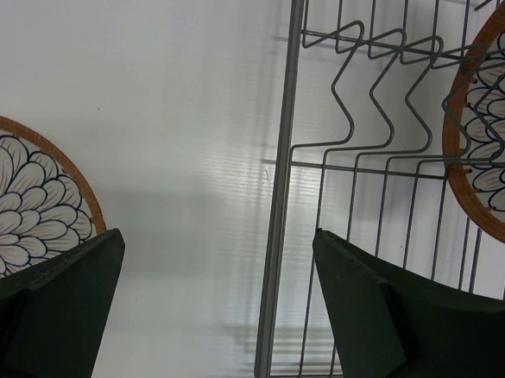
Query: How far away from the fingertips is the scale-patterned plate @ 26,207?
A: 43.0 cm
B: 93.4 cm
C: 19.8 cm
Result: C
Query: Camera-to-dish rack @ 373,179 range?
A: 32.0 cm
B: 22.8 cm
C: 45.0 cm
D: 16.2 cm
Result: A
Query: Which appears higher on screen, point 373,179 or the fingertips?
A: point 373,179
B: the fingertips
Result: A
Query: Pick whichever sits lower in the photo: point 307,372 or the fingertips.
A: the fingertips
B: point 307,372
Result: B
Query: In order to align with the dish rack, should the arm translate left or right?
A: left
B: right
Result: B
